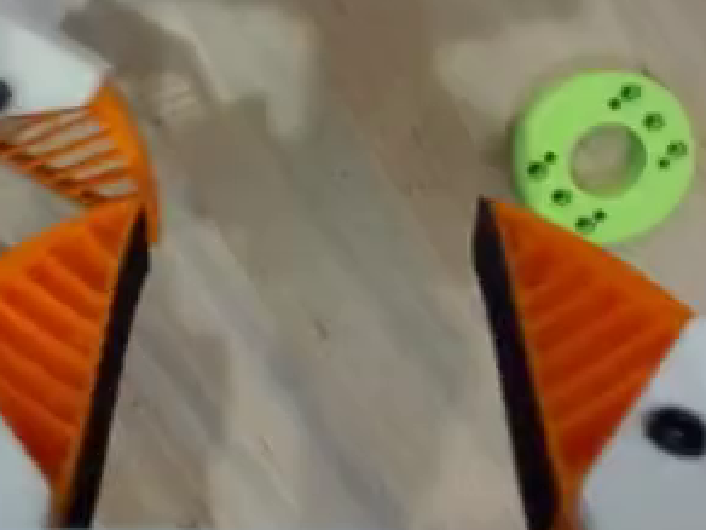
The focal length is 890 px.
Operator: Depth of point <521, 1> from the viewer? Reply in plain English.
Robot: Maybe 435 millimeters.
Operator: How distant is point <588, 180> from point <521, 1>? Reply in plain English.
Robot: Straight line: 99 millimeters.
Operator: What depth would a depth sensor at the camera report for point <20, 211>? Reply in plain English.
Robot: Its depth is about 450 millimeters.
